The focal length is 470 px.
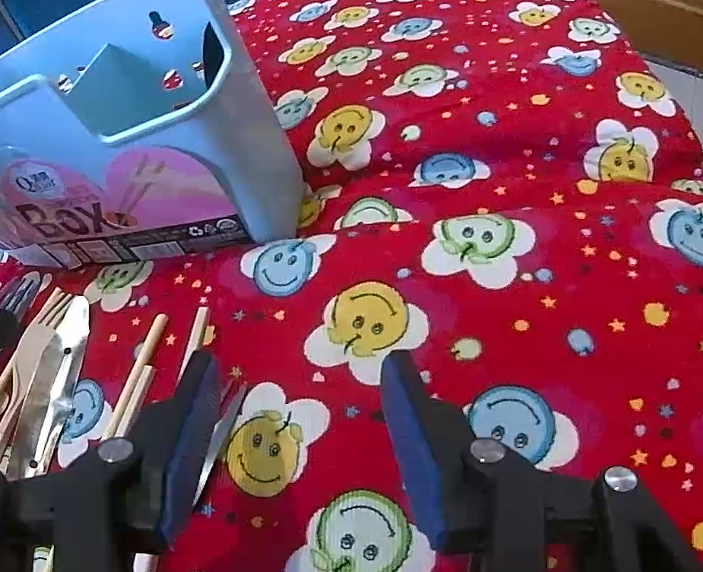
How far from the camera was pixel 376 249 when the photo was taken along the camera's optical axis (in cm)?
17.2

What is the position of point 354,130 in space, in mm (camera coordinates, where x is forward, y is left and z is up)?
(220, -2, 76)

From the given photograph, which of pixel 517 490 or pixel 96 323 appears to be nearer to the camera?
pixel 517 490

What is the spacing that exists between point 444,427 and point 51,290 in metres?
0.215

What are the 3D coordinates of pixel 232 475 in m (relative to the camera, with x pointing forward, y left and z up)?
(0.136, 0.036, -0.060)

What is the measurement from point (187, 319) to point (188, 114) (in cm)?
8.0

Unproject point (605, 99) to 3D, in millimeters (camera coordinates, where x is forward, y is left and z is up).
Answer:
(193, -129, 88)

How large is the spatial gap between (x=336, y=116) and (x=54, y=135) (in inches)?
5.42

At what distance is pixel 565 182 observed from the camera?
0.187 meters

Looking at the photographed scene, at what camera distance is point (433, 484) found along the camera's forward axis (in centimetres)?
7.8

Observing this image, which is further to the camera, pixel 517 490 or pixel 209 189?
pixel 209 189

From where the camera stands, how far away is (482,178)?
0.203 m

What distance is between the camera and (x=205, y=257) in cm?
19.7

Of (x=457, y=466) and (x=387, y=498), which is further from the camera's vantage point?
(x=387, y=498)

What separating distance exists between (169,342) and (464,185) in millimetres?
140

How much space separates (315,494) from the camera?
12.6cm

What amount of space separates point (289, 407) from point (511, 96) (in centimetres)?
17.5

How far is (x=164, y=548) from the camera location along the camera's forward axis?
0.066m

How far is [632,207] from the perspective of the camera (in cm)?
15.5

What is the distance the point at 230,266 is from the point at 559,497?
15.2cm

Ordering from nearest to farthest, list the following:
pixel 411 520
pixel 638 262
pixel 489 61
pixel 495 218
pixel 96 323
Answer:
pixel 411 520, pixel 638 262, pixel 495 218, pixel 96 323, pixel 489 61

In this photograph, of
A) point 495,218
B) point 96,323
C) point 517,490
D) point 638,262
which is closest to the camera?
point 517,490

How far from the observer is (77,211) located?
0.177m
